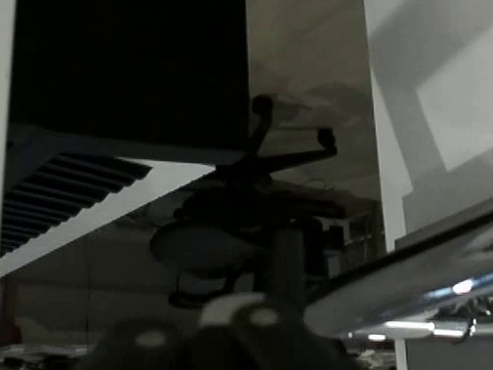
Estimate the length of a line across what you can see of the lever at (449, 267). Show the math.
Physical size ≈ 1.9 cm
Edge pixels: (436, 228), (460, 298)
Size in pixels = √((460 − 436)² + (298 − 228)²) = 74 px
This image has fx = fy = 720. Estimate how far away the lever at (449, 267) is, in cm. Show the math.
Depth = focal length × physical size ÷ size in pixels = 720 × 1.9 ÷ 74 = 18.5 cm
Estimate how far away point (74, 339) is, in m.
3.241
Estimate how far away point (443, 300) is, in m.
0.186
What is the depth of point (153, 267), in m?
4.031
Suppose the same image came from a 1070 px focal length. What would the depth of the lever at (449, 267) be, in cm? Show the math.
Depth = focal length × physical size ÷ size in pixels = 1070 × 1.9 ÷ 74 = 27.5 cm
